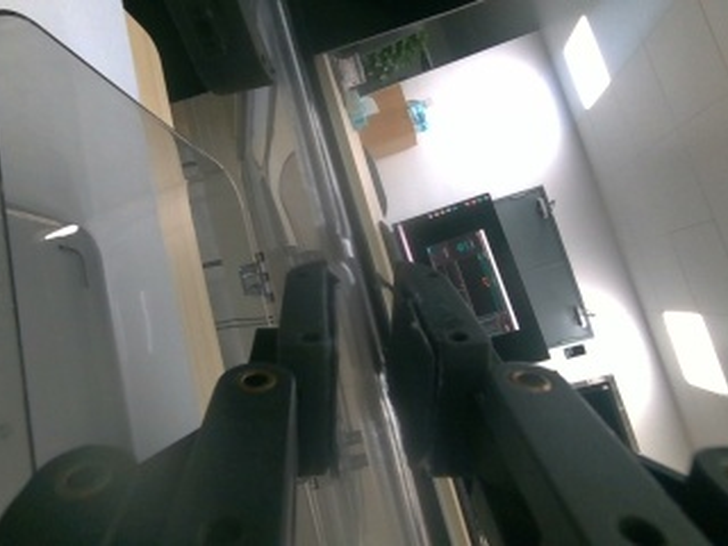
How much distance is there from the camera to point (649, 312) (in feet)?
12.939

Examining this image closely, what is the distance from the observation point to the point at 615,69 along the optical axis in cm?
336.6

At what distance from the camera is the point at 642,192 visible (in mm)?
3518

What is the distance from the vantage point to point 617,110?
3.495 metres

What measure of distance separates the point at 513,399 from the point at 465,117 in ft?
14.524

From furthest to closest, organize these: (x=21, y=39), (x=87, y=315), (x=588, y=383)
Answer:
1. (x=588, y=383)
2. (x=87, y=315)
3. (x=21, y=39)

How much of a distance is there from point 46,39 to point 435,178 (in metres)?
4.165

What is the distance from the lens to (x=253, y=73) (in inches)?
6.46

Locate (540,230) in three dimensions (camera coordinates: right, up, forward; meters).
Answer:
(1.389, 0.335, 4.070)

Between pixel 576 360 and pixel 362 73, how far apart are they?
301.8cm

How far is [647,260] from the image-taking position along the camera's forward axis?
12.254 ft

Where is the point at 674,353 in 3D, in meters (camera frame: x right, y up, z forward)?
(2.237, -0.586, 3.786)

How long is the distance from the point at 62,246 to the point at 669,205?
369.5cm

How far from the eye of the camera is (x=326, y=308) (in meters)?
0.088

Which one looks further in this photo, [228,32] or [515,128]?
[515,128]

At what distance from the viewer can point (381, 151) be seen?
14.416ft

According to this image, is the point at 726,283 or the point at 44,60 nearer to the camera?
the point at 44,60
